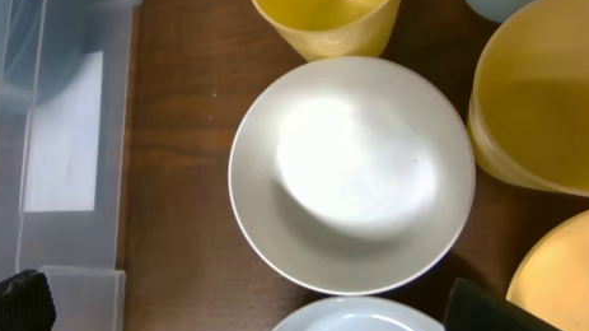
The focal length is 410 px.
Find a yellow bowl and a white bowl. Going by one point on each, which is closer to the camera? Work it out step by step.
Yellow bowl: pixel (582, 285), depth ≈ 20.0 cm
White bowl: pixel (353, 168), depth ≈ 24.5 cm
Compare the depths: 20.0 < 24.5
Closer to the camera: yellow bowl
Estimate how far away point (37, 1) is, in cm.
20.7
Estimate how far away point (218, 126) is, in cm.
28.2
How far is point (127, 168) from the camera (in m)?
0.302
